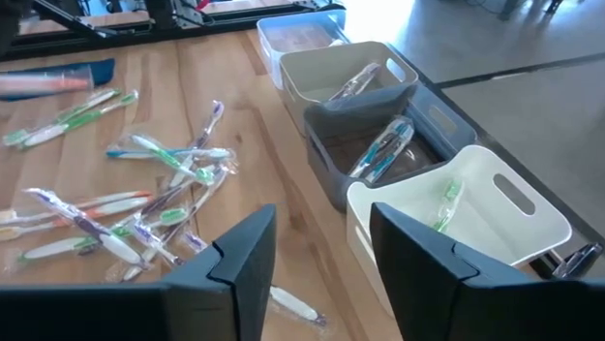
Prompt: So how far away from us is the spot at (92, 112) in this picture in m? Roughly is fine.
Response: about 0.5 m

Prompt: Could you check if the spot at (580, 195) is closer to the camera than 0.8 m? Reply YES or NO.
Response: NO

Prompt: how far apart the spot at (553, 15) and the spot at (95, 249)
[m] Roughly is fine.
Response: about 3.8 m

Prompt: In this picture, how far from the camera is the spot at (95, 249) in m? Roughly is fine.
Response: about 0.4 m

